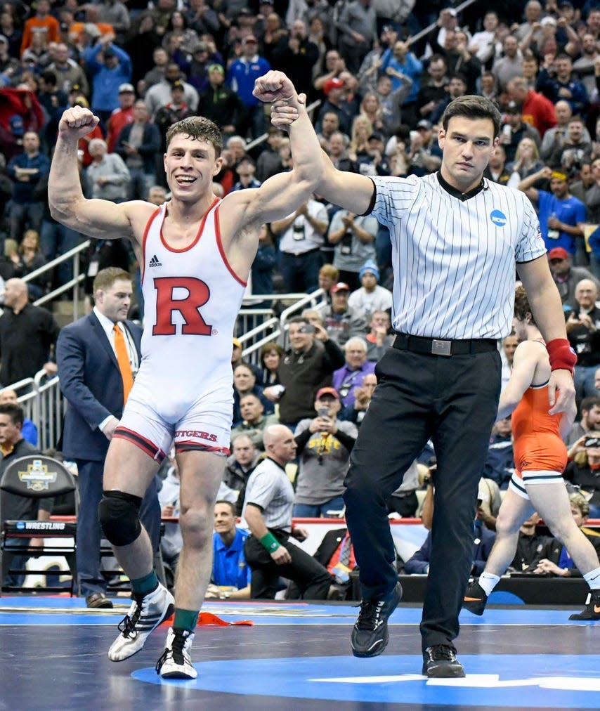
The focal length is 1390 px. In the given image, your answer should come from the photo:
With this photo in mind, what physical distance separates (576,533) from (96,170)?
10.2 metres

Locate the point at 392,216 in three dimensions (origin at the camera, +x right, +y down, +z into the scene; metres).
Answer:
(0.36, -0.53, 5.37)

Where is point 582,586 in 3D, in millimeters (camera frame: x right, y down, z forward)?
(1990, 1628, 9836)

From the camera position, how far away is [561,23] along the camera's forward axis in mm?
18484

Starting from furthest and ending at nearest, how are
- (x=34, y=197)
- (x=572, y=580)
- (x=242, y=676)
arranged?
(x=34, y=197), (x=572, y=580), (x=242, y=676)

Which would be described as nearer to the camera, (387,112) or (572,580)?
(572,580)

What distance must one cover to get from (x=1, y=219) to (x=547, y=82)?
7212mm

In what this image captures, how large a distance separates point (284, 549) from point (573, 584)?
2.12 metres

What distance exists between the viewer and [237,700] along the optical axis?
4434mm

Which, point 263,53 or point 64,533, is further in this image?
point 263,53

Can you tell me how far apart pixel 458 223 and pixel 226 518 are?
5.98m

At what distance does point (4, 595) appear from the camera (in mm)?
9930

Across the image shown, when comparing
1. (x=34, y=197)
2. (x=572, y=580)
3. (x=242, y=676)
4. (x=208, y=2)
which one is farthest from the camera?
(x=208, y=2)

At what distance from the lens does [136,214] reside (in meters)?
5.63

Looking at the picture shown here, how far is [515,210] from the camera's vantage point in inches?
213

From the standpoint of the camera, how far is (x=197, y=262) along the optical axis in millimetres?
5426

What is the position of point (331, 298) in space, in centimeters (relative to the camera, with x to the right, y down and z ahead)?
(34, -62, 1507)

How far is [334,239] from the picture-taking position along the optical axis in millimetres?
15852

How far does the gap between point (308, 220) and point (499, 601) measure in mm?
6897

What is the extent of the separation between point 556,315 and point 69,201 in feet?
6.62

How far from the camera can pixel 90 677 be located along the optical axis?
5.02 meters

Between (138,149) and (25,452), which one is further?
(138,149)

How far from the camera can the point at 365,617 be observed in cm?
536
